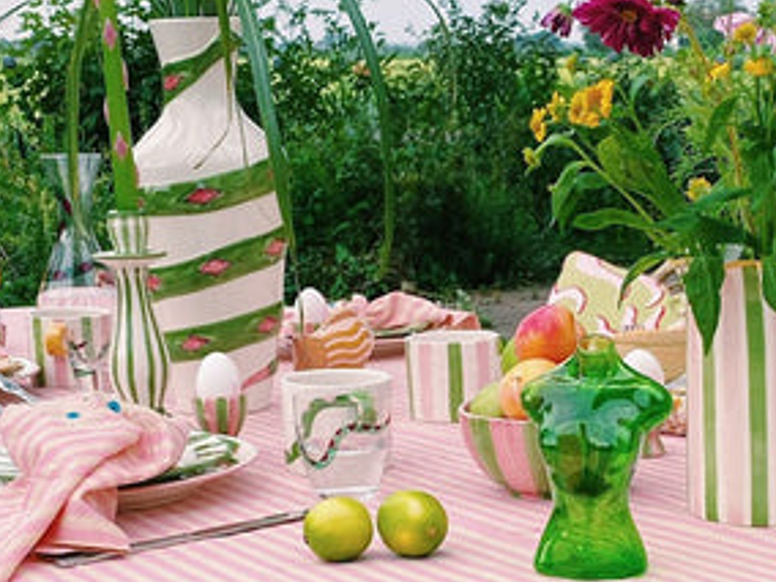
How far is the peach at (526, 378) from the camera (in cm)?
166.1
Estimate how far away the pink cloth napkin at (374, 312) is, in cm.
261.9
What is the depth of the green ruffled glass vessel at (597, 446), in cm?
139.4
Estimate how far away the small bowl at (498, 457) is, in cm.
168.7
